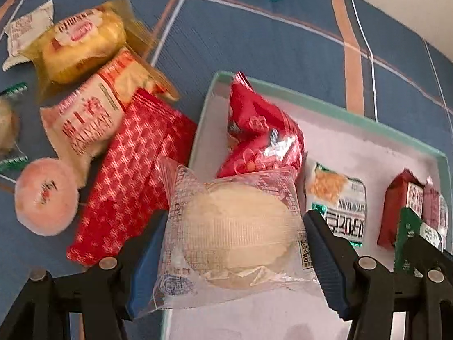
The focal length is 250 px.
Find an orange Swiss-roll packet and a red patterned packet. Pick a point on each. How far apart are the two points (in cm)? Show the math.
Orange Swiss-roll packet: at (80, 127), depth ~ 13.1 cm
Red patterned packet: at (264, 138), depth ~ 14.5 cm
Offset in the image plane ~ 11.1 cm
Depth offset = 14.5 - 13.1 = 1.4 cm
Total distance = sqrt(offset in the image plane**2 + depth offset**2) = sqrt(11.1**2 + 1.4**2) = 11.2 cm
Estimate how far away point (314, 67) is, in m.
0.238
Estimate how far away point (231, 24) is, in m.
0.229
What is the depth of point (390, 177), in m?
0.224
